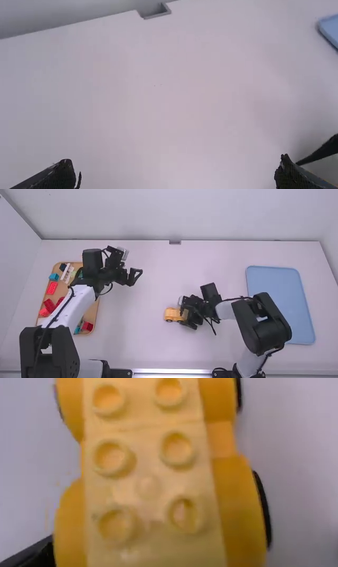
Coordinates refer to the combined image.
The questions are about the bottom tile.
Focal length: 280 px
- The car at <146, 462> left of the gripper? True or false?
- true
